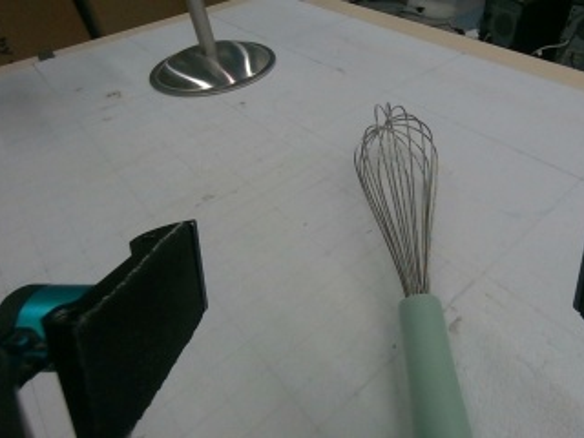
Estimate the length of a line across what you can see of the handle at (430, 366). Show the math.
Actual size ≈ 2.2 cm
Edges: (405, 370), (454, 364)
Size in pixels = sqrt((454 - 405)^2 + (370 - 364)^2) = 49 px
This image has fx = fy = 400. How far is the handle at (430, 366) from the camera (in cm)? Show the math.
Distance = focal length * actual size / size in pixels = 400 * 2.2 / 49 = 18.0 cm
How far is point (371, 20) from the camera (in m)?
0.553
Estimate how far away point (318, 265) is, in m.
0.246
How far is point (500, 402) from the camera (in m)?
0.181
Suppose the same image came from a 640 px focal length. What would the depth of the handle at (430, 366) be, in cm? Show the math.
Distance = focal length * actual size / size in pixels = 640 * 2.2 / 49 = 28.7 cm
